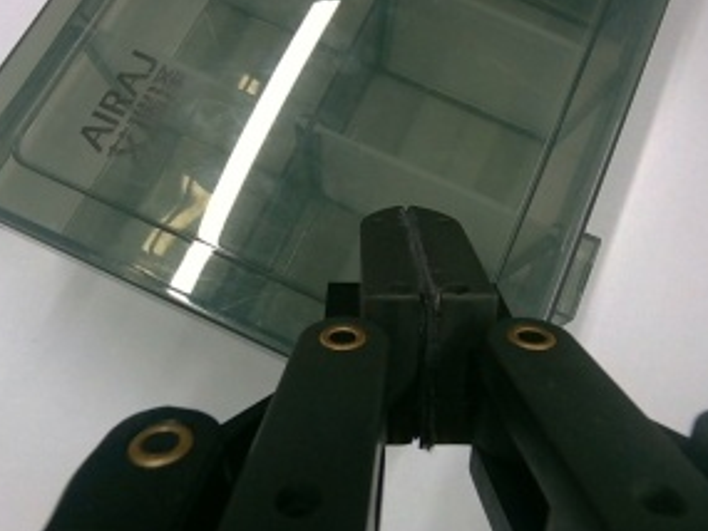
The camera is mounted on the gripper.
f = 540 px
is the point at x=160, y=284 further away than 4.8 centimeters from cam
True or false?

true

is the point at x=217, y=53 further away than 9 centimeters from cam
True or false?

true

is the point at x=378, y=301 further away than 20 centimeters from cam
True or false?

false

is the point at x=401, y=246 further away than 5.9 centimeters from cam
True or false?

true

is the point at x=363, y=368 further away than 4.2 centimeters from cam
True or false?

true

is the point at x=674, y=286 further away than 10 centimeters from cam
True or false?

true

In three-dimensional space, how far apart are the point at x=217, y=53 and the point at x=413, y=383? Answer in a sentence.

Going straight from the point at x=217, y=53 to the point at x=413, y=383 covers 13.9 centimeters.

